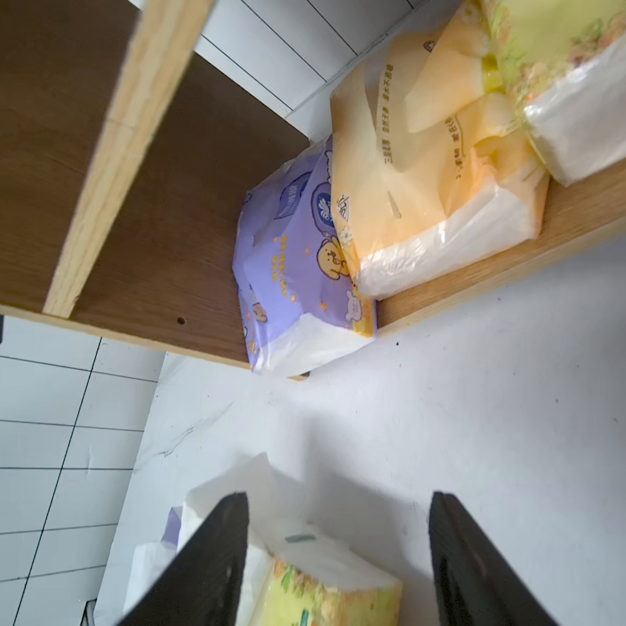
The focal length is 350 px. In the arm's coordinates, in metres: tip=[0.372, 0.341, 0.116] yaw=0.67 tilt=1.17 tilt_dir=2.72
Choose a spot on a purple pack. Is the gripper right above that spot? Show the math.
Purple pack: at (308, 318)
Where the gripper would land: (506, 516)
Error right in the picture ≈ -0.054 m
Error up in the picture ≈ 0.085 m
Picture right, in the arm's axes = (cos(yaw), sin(yaw)) = (cos(0.67), sin(0.67)) = (0.784, 0.621)
Picture up, in the arm's axes = (-sin(yaw), cos(yaw)) = (-0.621, 0.784)
Move = error right · picture right + error up · picture up = -0.054 · (0.784, 0.621) + 0.085 · (-0.621, 0.784) = (-0.095, 0.033) m
Target = tip + move = (0.372, 0.341) + (-0.095, 0.033) = (0.277, 0.374) m
Distance to move = √((-0.095)² + 0.033²) = 0.101 m
Lined up (within 0.02 m)? 0.101 ≥ 0.02, so no
